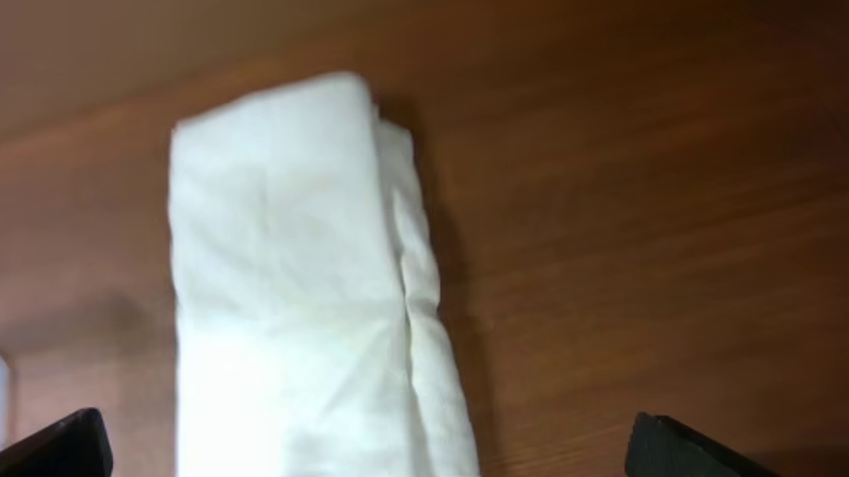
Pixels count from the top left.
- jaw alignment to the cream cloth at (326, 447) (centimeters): left by 3.2, down by 15.8
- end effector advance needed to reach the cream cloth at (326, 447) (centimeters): 15.2
